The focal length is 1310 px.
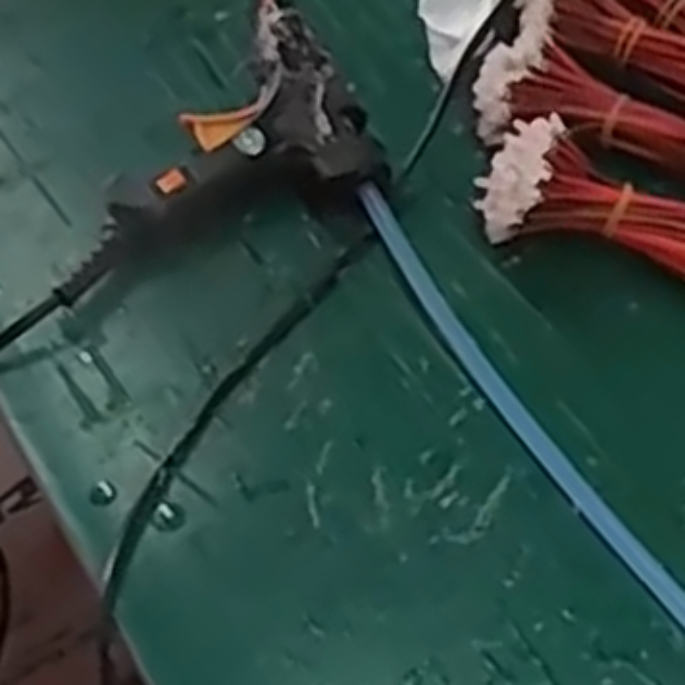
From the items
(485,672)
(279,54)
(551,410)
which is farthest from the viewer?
(279,54)

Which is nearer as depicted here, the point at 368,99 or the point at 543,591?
the point at 543,591

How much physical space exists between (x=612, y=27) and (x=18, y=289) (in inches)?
10.20

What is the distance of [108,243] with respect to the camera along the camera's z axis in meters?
0.501

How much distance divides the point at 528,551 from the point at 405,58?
239 mm

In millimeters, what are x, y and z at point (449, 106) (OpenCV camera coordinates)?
(44, -96, 540)

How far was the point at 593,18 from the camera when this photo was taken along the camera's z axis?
539mm

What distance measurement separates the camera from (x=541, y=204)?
482 mm

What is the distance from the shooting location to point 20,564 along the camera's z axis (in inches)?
33.35

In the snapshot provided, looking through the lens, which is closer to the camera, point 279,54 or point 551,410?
point 551,410

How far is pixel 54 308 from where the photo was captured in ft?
1.611

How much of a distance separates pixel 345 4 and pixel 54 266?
0.592ft

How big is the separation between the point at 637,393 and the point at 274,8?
225 mm

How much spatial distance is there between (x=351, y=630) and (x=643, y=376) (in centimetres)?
14.7

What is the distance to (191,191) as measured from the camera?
0.509m

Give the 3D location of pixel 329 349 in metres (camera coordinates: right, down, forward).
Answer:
(-0.005, 0.003, 0.485)

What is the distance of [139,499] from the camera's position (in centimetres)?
45.1

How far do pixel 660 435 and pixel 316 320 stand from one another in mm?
133

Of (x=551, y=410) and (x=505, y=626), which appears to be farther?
(x=551, y=410)

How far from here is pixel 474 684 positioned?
0.412 metres

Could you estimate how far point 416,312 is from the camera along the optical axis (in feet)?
1.619

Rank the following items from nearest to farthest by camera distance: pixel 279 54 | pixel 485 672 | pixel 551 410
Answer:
pixel 485 672, pixel 551 410, pixel 279 54

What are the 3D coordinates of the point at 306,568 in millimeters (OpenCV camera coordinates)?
(-12, 76, 436)
